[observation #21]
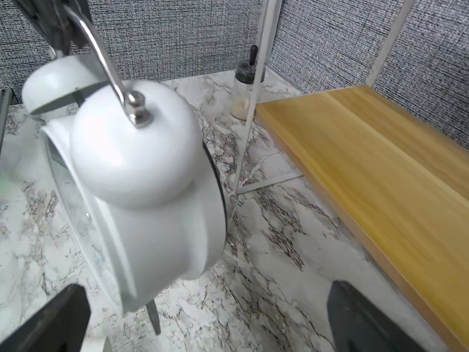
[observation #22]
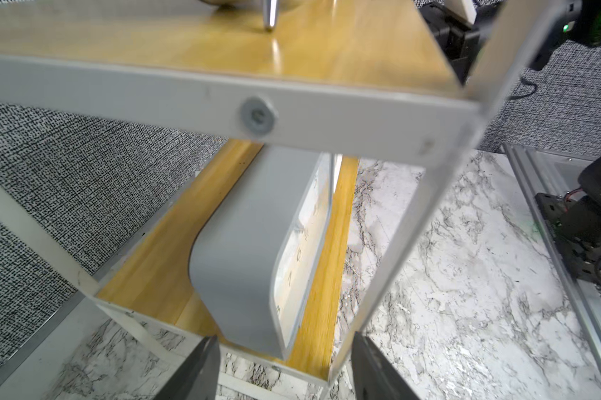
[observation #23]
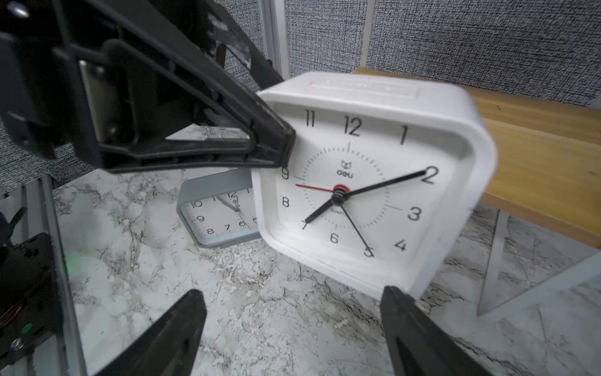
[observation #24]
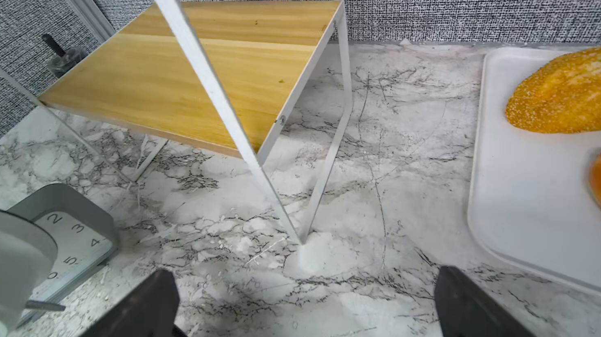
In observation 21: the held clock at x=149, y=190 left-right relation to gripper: left
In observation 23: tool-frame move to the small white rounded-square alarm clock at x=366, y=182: 3 centimetres to the right, 5 centimetres up and 2 centimetres forward
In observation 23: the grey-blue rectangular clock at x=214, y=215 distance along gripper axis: 20 centimetres
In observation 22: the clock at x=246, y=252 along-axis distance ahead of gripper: 2 centimetres
